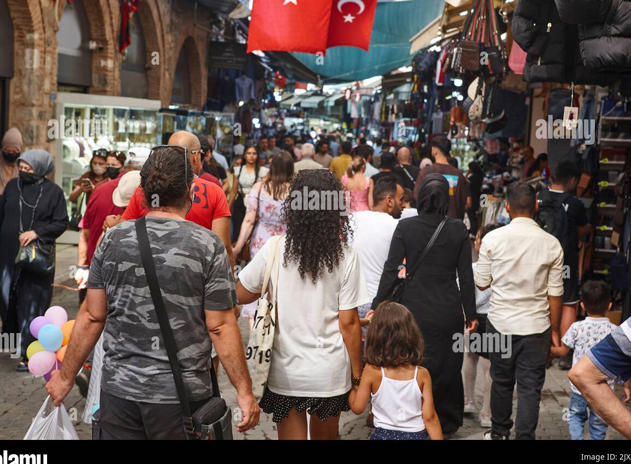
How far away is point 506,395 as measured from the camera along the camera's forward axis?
5386mm

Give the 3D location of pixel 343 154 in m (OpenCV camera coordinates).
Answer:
(0.49, -1.35, 14.21)

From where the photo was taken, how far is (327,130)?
64.8m

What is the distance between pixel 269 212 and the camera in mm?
6974

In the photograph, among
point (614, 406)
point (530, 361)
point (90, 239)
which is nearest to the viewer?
point (614, 406)

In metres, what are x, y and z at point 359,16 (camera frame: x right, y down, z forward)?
(0.52, -2.57, 9.74)

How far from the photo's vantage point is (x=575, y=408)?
545 cm

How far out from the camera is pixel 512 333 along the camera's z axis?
5325mm

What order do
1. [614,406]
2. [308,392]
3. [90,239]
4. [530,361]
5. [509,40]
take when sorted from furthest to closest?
[509,40]
[90,239]
[530,361]
[308,392]
[614,406]

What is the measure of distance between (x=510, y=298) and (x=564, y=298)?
264 cm

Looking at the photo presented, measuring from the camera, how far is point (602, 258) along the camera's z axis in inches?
370

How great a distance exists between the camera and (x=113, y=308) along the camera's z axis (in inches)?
135

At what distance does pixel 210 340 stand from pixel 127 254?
0.52 meters

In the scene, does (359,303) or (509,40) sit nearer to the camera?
(359,303)

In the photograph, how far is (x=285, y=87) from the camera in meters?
43.6

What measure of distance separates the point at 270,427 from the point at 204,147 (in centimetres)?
309

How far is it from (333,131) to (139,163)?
151 ft

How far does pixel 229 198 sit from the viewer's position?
10817 millimetres

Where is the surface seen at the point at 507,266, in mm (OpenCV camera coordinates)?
(1254, 225, 5338)

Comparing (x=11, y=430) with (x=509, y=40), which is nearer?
(x=11, y=430)

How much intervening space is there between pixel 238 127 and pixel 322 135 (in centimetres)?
1624

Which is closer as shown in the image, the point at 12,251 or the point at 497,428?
the point at 497,428

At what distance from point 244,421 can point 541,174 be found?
342 inches
